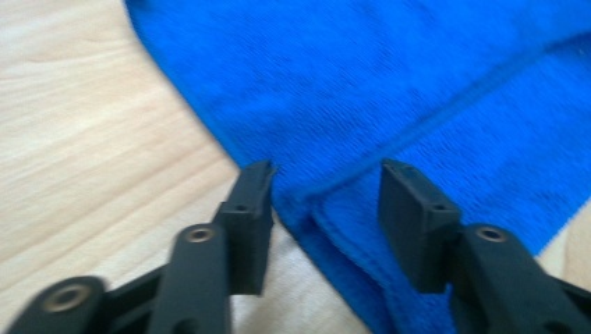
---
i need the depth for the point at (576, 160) approx. 13.3 centimetres
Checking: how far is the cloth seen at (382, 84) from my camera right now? approx. 15.4 centimetres
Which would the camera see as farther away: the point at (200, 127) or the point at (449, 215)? the point at (200, 127)
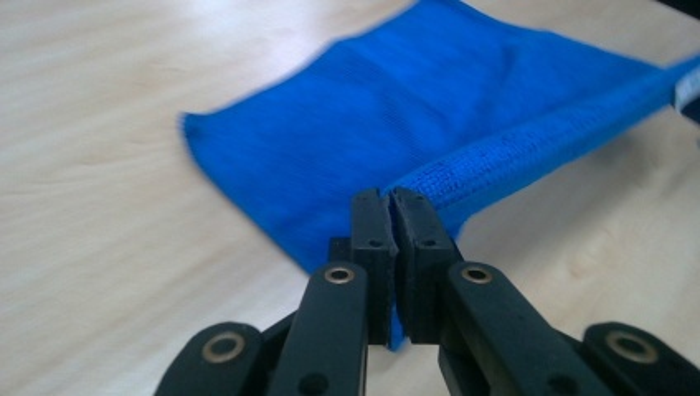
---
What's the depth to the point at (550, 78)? approx. 29.7 centimetres
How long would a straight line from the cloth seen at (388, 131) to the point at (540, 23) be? approx. 23.9 centimetres
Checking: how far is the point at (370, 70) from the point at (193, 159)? approx. 15.0 centimetres
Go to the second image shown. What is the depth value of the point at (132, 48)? approx. 27.6 centimetres
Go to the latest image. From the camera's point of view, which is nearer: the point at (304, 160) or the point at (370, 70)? the point at (304, 160)
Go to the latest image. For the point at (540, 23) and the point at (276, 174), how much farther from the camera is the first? approx. 14.2 centimetres
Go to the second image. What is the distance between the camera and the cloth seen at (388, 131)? approx. 24.7 centimetres
